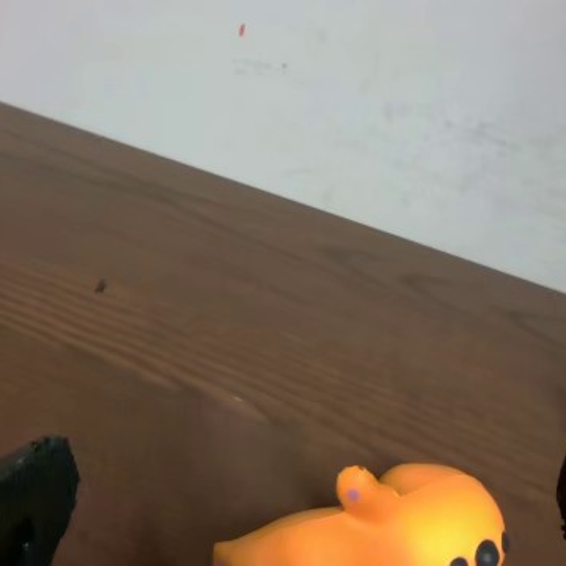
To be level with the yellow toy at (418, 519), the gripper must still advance 7.6 cm.
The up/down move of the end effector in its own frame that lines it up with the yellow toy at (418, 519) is 10.8 cm down.
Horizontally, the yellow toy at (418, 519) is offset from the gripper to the right.
